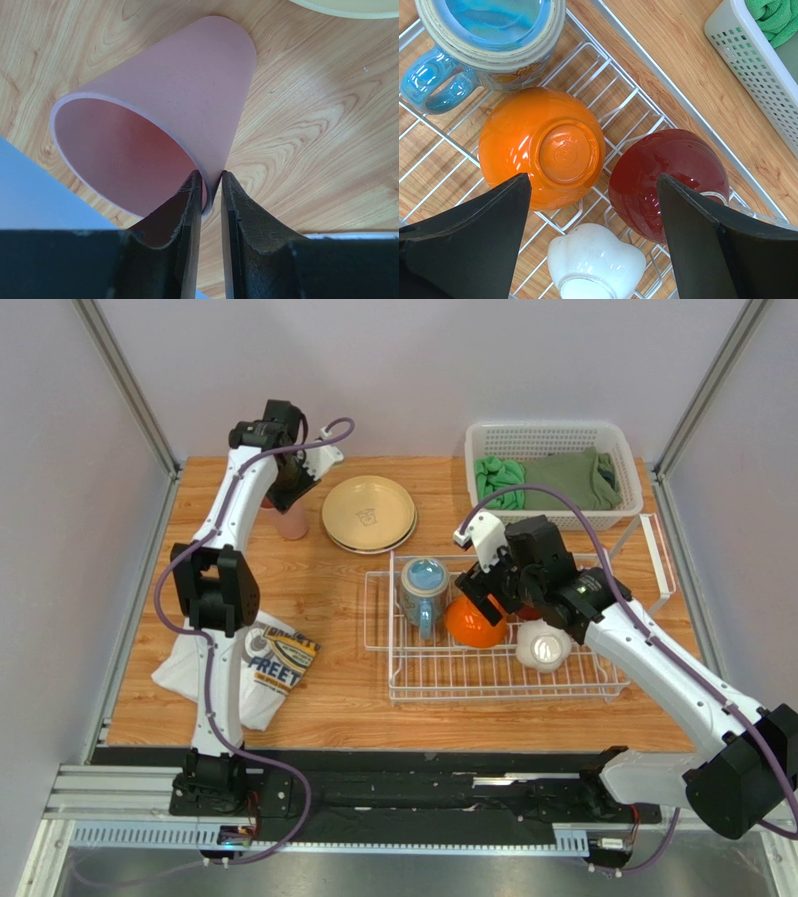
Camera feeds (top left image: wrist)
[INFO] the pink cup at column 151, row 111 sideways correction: left: 0.02 m
